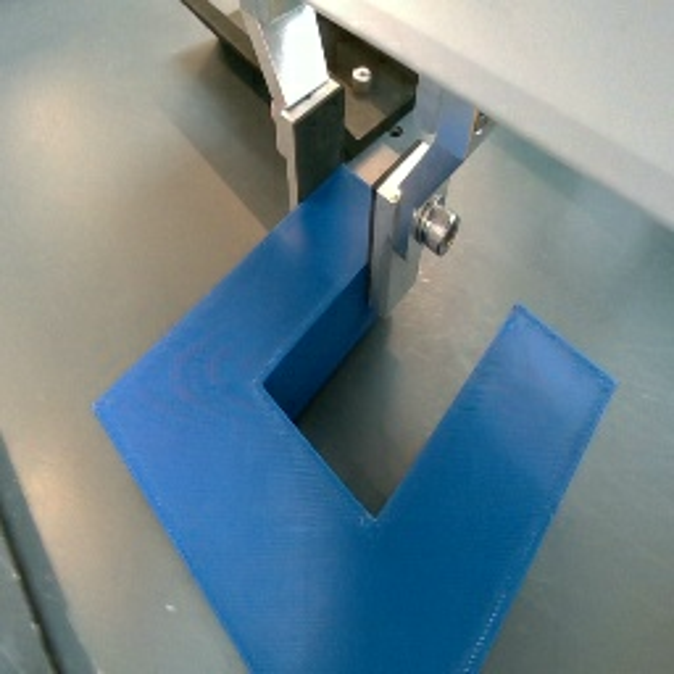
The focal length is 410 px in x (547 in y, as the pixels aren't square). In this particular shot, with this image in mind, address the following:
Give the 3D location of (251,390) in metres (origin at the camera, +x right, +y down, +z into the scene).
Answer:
(-0.022, 0.012, 0.118)

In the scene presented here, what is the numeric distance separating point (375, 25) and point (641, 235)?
0.17 metres

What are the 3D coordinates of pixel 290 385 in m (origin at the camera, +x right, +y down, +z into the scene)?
(-0.013, 0.012, 0.134)

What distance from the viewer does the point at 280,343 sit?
12.4 cm

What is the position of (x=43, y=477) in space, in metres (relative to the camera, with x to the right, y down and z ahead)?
(-0.096, 0.036, 0.137)

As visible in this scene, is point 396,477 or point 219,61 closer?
point 396,477

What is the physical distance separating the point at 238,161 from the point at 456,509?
0.16 metres

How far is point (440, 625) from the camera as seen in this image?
0.297ft

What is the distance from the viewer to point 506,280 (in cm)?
17.1

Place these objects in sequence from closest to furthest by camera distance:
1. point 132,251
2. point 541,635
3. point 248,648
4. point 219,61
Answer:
point 248,648, point 541,635, point 132,251, point 219,61

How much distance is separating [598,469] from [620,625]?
0.04 meters

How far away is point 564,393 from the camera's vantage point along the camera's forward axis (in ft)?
0.38

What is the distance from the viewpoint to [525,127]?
0.217 ft

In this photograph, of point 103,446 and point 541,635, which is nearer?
point 541,635

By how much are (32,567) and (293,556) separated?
0.287 feet

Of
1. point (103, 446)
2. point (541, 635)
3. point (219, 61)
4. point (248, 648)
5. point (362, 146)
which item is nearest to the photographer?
point (248, 648)

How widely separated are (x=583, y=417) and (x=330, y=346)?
7.7 centimetres

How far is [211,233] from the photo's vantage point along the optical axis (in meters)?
0.18

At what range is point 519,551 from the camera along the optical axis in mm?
97

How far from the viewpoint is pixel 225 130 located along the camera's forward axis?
0.21 m

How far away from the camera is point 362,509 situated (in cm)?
10.2

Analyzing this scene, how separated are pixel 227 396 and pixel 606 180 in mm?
95
